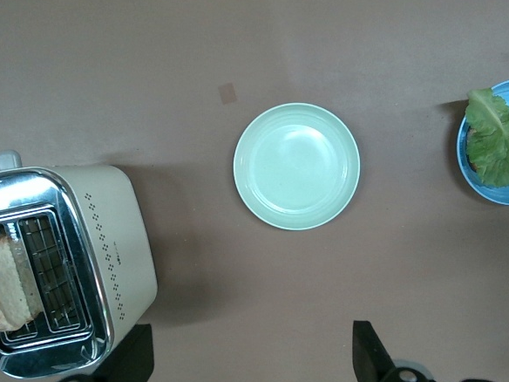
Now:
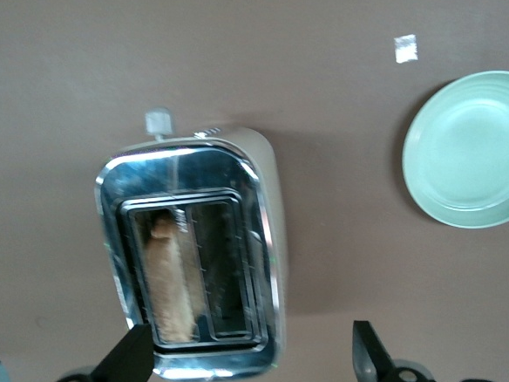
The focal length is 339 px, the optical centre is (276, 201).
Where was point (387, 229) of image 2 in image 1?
[240, 239]
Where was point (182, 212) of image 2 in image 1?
[13, 225]
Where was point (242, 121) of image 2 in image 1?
[107, 160]
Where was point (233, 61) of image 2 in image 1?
[94, 114]
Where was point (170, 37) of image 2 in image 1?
[43, 99]
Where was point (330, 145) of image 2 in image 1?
[181, 173]
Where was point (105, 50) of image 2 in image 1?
out of view
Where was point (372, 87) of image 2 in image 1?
[207, 124]
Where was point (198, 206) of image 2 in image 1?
[28, 220]
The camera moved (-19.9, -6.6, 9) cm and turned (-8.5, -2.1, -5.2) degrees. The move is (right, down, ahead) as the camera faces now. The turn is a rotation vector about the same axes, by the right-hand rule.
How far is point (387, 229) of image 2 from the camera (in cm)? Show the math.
Match in image 1: (240, 239)
Lens distortion: small
Corrected for the turn = (240, 239) rotated by (8.5, 2.1, 5.2) degrees = (252, 186)
Disparity in x = 252 - 387 = -135 px
Pixels from centre = 252 - 276 = -24 px
Depth = (focal length × move right - pixels from centre × move ahead) / disparity = (339 × (-19.9) - (-24) × 9) / (-135) = (-6746.1 - (-216)) / (-135) = -6530.1 / (-135) = 48.4 cm
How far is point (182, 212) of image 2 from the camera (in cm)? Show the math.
Match in image 1: (13, 225)
Lens distortion: small
Corrected for the turn = (13, 225) rotated by (8.5, 2.1, 5.2) degrees = (32, 152)
Disparity in x = 32 - 182 = -150 px
Pixels from centre = 32 - 276 = -244 px
Depth = (focal length × move right - pixels from centre × move ahead) / disparity = (339 × (-19.9) - (-244) × 9) / (-150) = (-6746.1 - (-2196)) / (-150) = -4550.1 / (-150) = 30.3 cm
